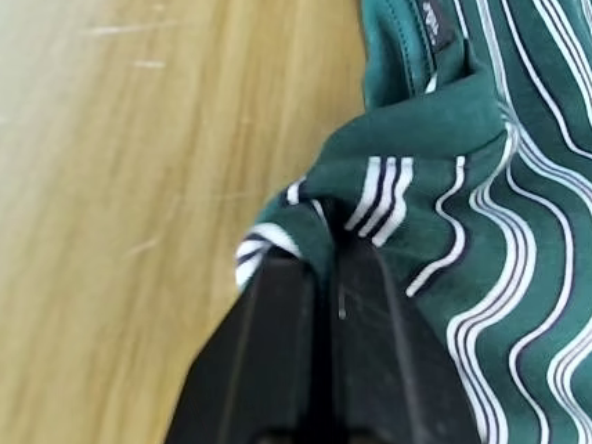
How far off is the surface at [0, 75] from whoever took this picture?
Approx. 4.1 inches

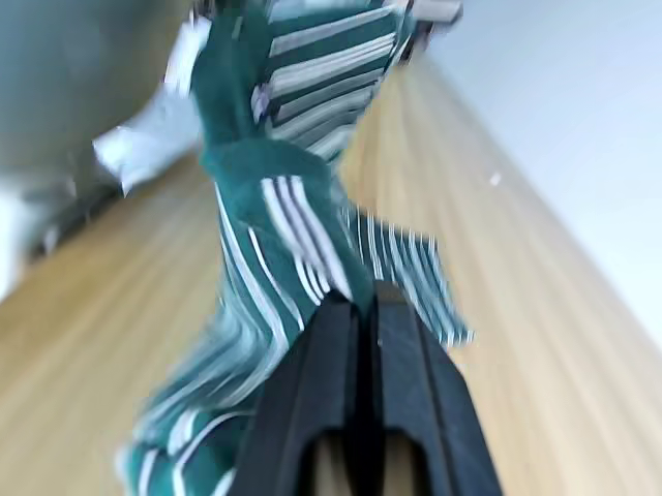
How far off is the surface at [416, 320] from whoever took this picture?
Approx. 2.8 inches

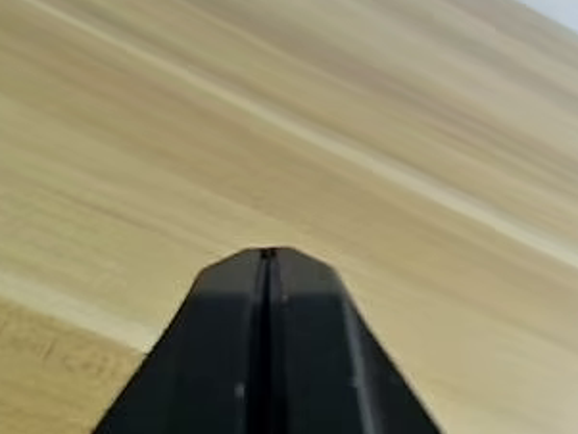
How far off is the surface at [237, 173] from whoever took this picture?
Approx. 7.9 inches

